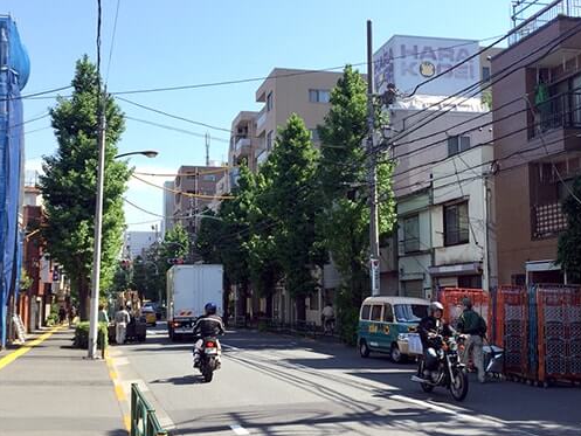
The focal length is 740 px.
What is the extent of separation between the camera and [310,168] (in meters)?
39.1

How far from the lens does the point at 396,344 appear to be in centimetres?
2150

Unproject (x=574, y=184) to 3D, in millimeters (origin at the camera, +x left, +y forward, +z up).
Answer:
(-8964, 23558, 1070)

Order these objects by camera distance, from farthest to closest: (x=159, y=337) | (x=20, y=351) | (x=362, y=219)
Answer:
(x=159, y=337)
(x=362, y=219)
(x=20, y=351)

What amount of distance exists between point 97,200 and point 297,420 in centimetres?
1422

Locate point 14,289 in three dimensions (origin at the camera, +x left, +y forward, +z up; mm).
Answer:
(11457, 30408, -2962)

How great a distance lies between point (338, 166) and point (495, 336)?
1555cm

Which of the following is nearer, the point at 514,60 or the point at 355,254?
the point at 514,60

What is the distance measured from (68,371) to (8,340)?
11.7m

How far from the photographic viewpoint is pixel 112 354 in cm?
2499

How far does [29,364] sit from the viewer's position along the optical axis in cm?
2055

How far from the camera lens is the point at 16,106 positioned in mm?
28430

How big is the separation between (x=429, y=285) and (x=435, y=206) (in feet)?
11.7

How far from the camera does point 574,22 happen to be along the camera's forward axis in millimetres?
23728

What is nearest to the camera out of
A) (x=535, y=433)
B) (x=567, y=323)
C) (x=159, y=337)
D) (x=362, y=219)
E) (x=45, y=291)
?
(x=535, y=433)

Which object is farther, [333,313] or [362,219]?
[333,313]

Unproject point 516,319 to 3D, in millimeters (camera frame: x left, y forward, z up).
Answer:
(-5193, 17143, -2343)

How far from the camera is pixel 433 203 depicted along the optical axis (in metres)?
32.1

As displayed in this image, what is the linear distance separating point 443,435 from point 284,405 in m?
3.50

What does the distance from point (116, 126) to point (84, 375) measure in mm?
17230

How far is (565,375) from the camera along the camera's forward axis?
15875 millimetres

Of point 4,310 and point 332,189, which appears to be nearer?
point 4,310

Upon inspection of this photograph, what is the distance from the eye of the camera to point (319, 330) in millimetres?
40255
